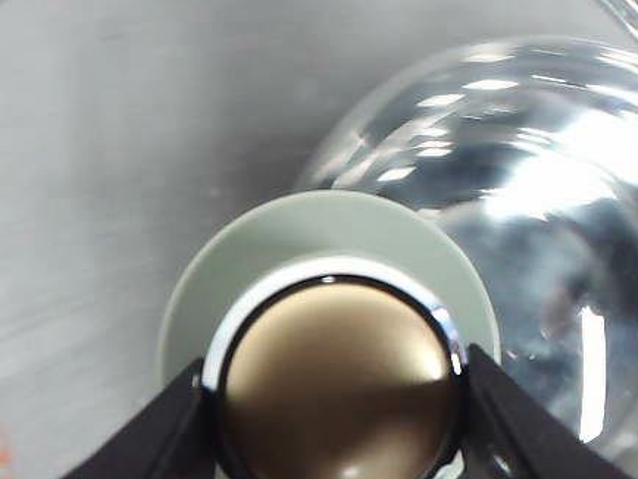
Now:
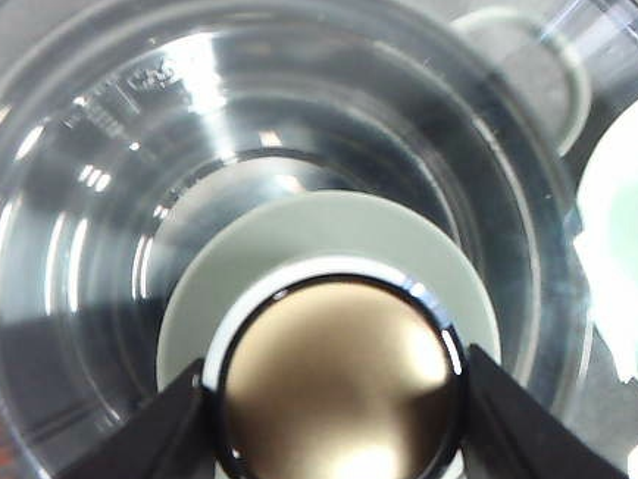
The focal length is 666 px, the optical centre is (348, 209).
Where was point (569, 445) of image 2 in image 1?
on the gripper
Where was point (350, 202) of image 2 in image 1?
moved
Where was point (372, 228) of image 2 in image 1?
moved
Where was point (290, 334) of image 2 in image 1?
moved
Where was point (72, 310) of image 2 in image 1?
hidden
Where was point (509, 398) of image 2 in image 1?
on the gripper
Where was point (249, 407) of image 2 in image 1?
moved
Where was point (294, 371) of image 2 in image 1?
moved
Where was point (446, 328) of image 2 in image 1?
moved
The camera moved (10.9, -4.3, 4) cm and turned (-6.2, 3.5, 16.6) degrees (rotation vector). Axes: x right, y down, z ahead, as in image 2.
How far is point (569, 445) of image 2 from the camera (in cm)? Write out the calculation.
Match in image 1: it moves with the camera, so can't triangulate
Depth by eye ≈ 9.0 cm
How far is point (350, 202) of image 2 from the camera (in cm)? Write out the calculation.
Match in image 1: it moved, so can't triangulate
Depth by eye ≈ 13.4 cm
